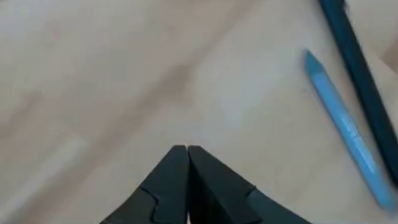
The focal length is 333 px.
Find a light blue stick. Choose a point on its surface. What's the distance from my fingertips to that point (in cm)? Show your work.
Where the fingertips would meet: pixel (192, 163), depth ≈ 11.0 cm
Light blue stick: pixel (349, 135), depth ≈ 17.5 cm
Forward = object depth - fingertip depth = 17.5 - 11.0 = 6.5 cm
Right of the fingertips ≈ 8.9 cm
Down from the fingertips ≈ -0.3 cm
Total distance = sqrt(forward^2 + right^2 + down^2) = sqrt(6.5^2 + 8.9^2 + (-0.3)^2) = 11.0 cm
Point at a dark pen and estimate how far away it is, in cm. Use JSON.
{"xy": [356, 72], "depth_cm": 17.8}
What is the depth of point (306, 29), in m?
0.183
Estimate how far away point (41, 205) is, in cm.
16.3
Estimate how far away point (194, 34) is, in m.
0.180
